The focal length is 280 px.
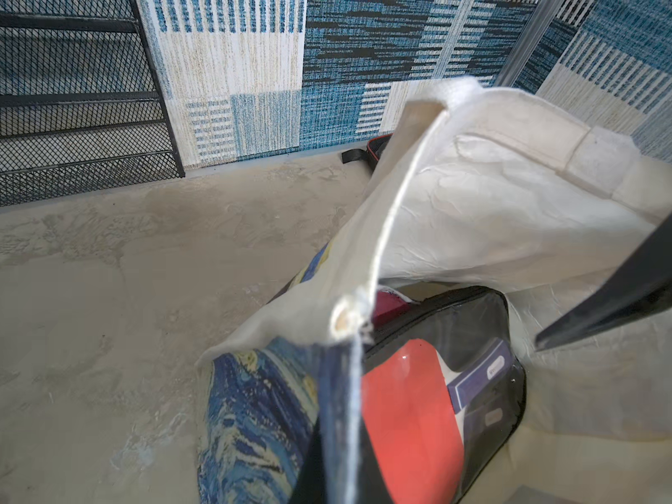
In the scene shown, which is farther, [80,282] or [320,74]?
[320,74]

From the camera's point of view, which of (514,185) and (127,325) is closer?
(514,185)

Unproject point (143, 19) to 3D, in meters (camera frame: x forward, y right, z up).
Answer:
(0.344, -0.237, 0.269)

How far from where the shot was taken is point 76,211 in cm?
40.6

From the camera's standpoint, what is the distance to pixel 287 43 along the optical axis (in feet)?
1.435

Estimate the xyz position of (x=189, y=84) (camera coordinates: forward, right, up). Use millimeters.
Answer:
(418, -217, 234)

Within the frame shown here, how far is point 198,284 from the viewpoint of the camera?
379 millimetres

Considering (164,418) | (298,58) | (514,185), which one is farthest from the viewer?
(298,58)

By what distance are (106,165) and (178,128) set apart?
114 mm

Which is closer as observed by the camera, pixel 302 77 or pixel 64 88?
pixel 64 88

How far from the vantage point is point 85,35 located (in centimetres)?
32.3

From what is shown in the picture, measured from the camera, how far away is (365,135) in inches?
26.06

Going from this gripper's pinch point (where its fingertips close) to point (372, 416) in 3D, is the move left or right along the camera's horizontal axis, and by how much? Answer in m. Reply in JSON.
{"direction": "right", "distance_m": 0.023}

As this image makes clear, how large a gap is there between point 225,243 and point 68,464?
26.0 cm

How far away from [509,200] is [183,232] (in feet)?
1.354

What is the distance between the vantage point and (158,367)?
320 mm

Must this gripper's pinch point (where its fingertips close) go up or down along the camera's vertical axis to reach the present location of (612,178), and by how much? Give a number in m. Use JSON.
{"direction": "up", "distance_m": 0.090}

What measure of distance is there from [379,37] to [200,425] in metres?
0.608

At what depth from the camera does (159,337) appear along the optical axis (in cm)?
33.6

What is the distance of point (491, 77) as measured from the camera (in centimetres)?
71.3

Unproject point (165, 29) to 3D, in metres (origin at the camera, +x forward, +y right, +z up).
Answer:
(0.360, -0.219, 0.269)

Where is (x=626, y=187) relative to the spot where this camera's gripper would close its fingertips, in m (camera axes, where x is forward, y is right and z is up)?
(0.070, 0.175, 0.085)

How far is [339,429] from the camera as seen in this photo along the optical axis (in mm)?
69

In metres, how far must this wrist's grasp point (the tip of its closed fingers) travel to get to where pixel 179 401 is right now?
0.286

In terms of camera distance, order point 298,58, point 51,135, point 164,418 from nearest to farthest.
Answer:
point 164,418 → point 51,135 → point 298,58

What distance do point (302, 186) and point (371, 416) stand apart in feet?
1.269

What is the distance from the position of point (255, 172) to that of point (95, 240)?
24.7cm
